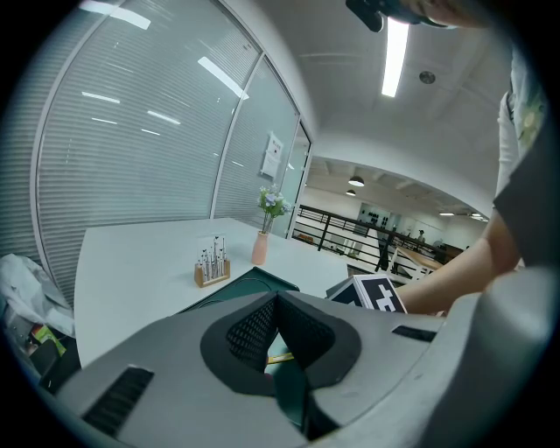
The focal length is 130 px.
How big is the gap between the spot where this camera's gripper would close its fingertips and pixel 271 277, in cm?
23.5

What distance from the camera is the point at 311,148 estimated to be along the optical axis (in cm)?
268.4

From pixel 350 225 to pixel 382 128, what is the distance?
8.341 ft

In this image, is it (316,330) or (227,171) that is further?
(227,171)

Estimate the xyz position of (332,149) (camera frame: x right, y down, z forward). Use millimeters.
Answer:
(1134, -1670, 2603)

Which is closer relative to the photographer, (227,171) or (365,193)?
(227,171)

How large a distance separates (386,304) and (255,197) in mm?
1509

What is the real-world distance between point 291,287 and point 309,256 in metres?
0.46

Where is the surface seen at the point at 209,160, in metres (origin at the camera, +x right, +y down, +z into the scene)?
(-0.521, -0.465, 0.842)

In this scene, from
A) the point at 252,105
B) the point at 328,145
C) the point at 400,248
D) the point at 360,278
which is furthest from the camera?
the point at 328,145

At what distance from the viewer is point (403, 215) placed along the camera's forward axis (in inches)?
138.94

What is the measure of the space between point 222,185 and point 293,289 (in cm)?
102.3

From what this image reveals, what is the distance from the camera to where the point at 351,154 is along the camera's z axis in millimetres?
2450

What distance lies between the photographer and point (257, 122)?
1112 millimetres

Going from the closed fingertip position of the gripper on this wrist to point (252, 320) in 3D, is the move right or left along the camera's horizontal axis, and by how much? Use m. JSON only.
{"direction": "left", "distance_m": 0.025}

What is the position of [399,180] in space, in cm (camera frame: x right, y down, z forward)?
(396.8, -145.9, 343.5)

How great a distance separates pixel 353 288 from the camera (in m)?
0.12

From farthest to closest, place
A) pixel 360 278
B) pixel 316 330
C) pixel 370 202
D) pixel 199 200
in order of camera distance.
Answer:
pixel 370 202 > pixel 199 200 > pixel 360 278 > pixel 316 330

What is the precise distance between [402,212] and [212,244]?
5.48m

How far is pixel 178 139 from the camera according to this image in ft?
1.96

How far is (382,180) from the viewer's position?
3684 mm

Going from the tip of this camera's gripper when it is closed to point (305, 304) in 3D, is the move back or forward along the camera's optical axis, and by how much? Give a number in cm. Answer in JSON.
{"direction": "back", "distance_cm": 3.3}

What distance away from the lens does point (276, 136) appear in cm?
147.0

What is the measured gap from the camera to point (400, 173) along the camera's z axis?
2.07m

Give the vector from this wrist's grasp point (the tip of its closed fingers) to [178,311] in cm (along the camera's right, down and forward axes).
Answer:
(-23.4, 14.0, 10.8)

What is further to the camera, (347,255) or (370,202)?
(370,202)

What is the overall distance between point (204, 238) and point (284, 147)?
1820 mm
